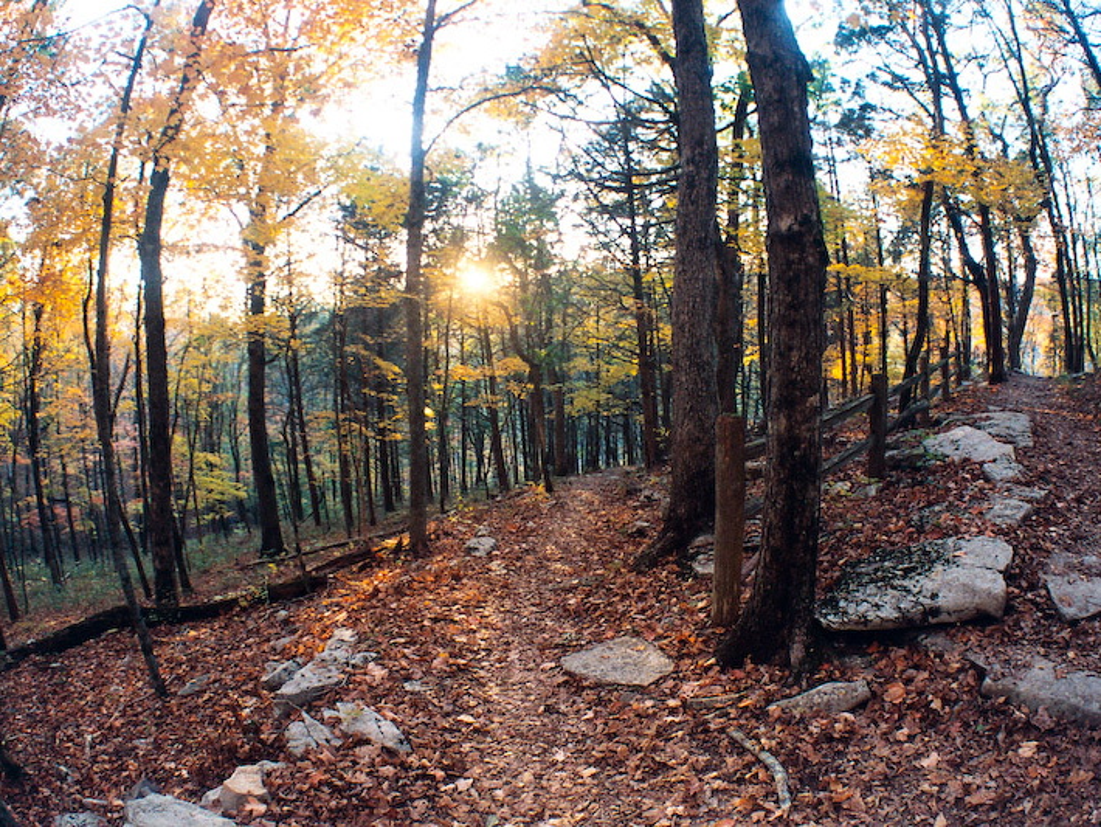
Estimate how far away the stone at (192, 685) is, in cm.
655.9
